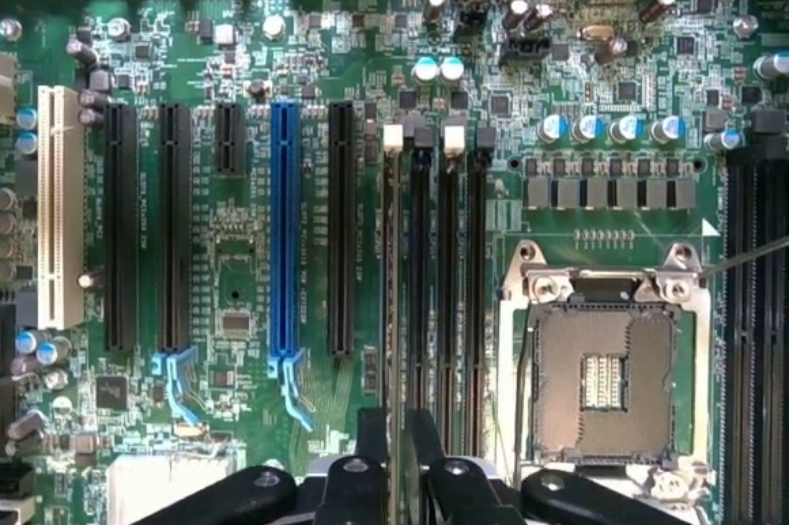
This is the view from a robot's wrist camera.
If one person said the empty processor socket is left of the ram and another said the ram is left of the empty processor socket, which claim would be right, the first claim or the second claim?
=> the second claim
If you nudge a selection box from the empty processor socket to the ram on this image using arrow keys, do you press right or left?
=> left
